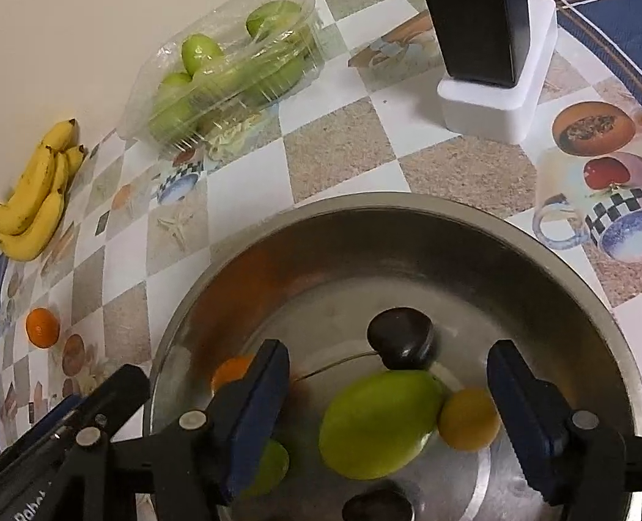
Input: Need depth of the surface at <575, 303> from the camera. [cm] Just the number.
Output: 11.0
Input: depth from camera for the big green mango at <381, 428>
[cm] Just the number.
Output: 12.7
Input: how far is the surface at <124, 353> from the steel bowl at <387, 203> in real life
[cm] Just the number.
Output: 22.7
